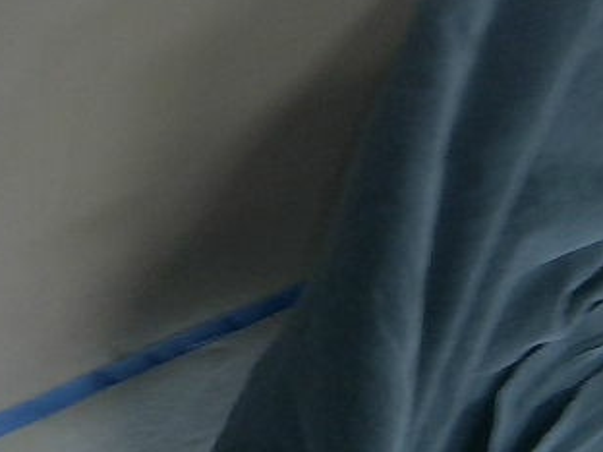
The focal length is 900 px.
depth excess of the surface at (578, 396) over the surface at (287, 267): 14.8 cm.
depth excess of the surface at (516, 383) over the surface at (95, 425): 11.7 cm.
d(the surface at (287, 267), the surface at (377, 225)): 3.9 cm.
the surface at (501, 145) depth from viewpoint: 30.4 cm.
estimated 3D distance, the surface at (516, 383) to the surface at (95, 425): 20.2 cm.
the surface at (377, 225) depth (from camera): 27.9 cm.
